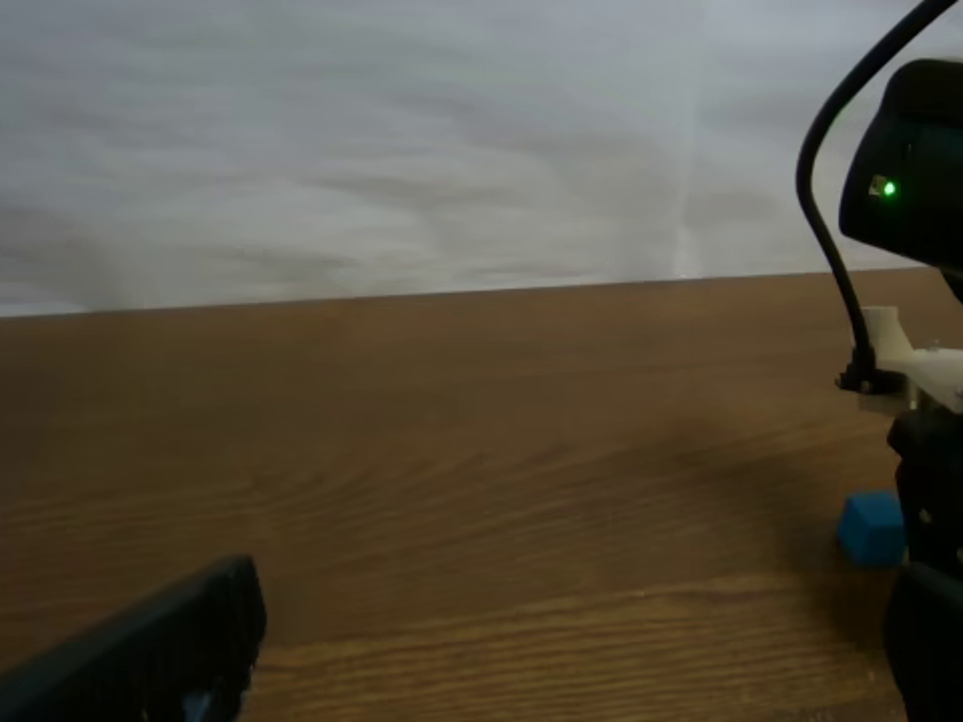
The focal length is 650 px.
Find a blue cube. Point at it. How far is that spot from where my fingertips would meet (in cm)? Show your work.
Where the fingertips would meet: pixel (567, 603), depth: about 9.6 cm
Blue cube: pixel (871, 524), depth: about 33.8 cm
Forward = object depth - fingertip depth = 33.8 - 9.6 = 24.2 cm
Right of the fingertips: about 16.0 cm
Down from the fingertips: about 4.9 cm
Total distance = sqrt(forward^2 + right^2 + down^2) = sqrt(24.2^2 + 16.0^2 + 4.9^2) = 29.4 cm
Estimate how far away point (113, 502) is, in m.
0.370
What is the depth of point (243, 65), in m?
0.510
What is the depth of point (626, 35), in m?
0.557
